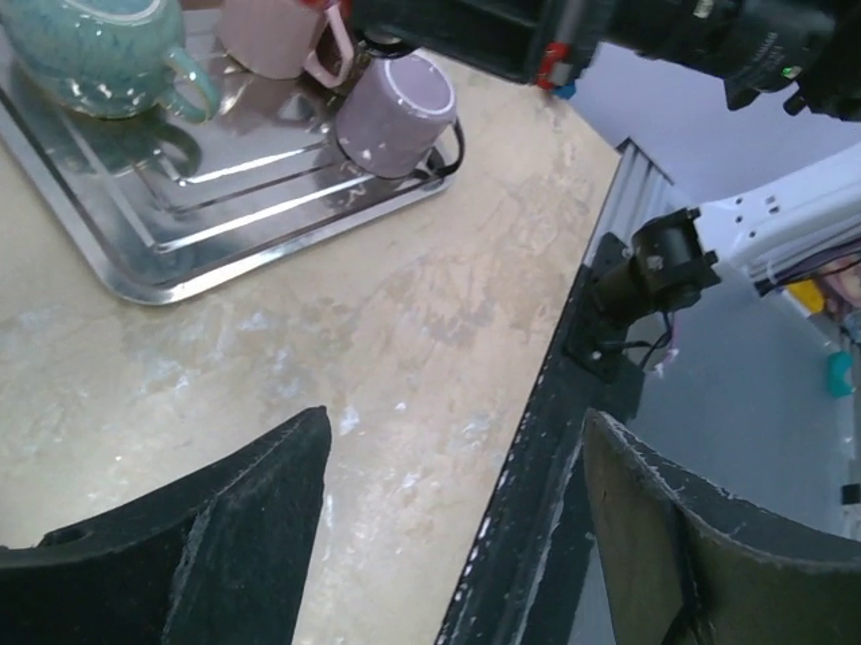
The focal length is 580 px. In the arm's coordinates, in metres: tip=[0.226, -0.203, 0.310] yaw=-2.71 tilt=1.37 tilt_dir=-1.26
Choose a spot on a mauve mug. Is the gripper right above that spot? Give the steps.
Mauve mug: pixel (396, 114)
Going straight down, the gripper lands at: (228, 550)
Error right in the image ~ 0.049 m
Error up in the image ~ 0.344 m
Image right, in the arm's axes = (cos(yaw), sin(yaw)) = (cos(-2.71), sin(-2.71)) = (-0.908, -0.418)
Image up, in the arm's axes = (-sin(yaw), cos(yaw)) = (0.418, -0.908)
Move = error right * image right + error up * image up = 0.049 * (-0.908, -0.418) + 0.344 * (0.418, -0.908) = (0.099, -0.333) m
Goal = tip + move = (0.226, -0.203) + (0.099, -0.333) = (0.325, -0.536) m
Length of the move = sqrt(0.099**2 + (-0.333)**2) = 0.347 m
Lined up (within 0.02 m)? 0.347 >= 0.02, so no
